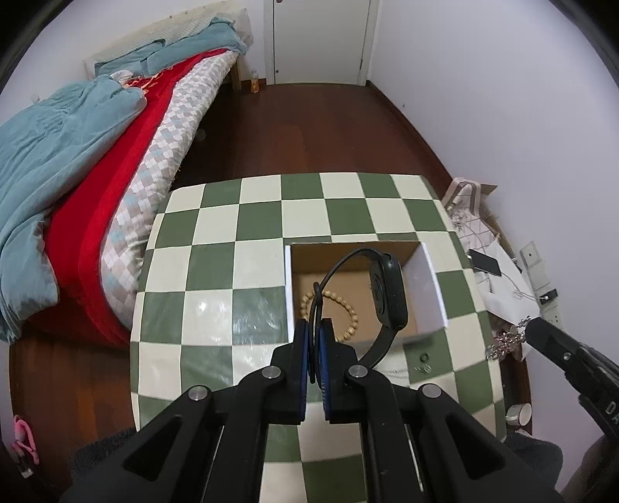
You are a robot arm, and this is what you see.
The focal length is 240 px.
What's the camera depth reading for point <354, 67>? Give it in millimeters. Leave out the unit.
Answer:
1601
Which one is deeper in the image, point <129, 284> or point <428, 332>?
Answer:
point <129, 284>
Depth estimate for point <352, 67>, please. Give it in millimeters. Leave out the unit.
Answer:
1612
Would you say point <233, 146> sits under 600 mm away from the camera?
Answer:
no
Does point <421, 197> fall at a range of less than 300 mm from the camera?
Answer:
no
